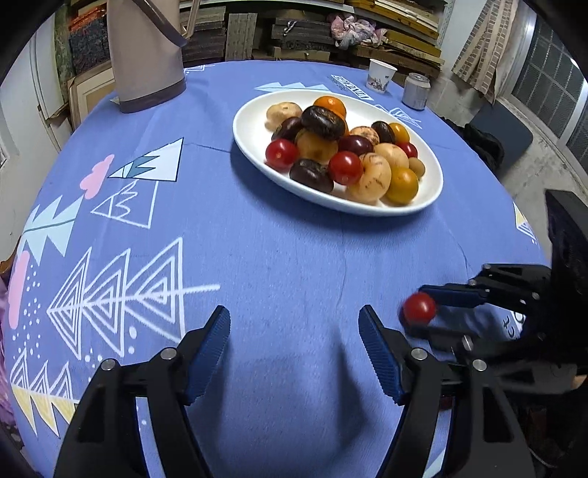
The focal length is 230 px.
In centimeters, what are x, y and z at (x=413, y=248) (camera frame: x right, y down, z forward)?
(11.5, -0.2, 19.8)

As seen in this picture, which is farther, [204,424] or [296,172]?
[296,172]

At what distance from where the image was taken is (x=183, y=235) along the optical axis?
17.5 centimetres

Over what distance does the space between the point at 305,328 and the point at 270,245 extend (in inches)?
2.80

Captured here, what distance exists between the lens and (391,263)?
0.186 meters

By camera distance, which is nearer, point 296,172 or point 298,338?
point 298,338

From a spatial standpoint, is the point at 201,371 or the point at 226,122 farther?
the point at 226,122

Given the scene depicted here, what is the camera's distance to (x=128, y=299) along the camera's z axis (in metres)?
0.139

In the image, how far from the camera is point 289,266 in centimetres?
17.3

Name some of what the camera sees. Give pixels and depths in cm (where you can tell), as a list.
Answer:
- tall beige thermos [146,55]
- can [415,92]: 39.0 cm
- white plate [249,120]: 23.6 cm
- red tomato [419,307]: 14.5 cm
- paper cup [381,75]: 40.4 cm

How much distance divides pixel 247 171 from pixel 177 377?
203 mm

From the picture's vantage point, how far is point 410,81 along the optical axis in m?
0.376

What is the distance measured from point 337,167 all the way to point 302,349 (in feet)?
0.467

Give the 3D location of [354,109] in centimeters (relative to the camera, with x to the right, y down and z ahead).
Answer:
(9.4, -22.5, 30.1)

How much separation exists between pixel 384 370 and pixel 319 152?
0.185 meters

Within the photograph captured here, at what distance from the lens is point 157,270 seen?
0.156 m

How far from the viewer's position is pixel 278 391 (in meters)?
0.125

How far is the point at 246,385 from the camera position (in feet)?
0.409
